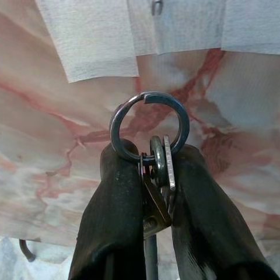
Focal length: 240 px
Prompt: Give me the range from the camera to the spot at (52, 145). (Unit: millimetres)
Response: 161 millimetres

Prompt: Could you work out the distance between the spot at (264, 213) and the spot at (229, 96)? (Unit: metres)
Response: 0.155 metres

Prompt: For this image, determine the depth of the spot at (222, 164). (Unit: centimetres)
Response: 15.1 centimetres

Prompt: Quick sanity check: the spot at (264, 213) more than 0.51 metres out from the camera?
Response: No

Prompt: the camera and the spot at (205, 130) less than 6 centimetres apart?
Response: No

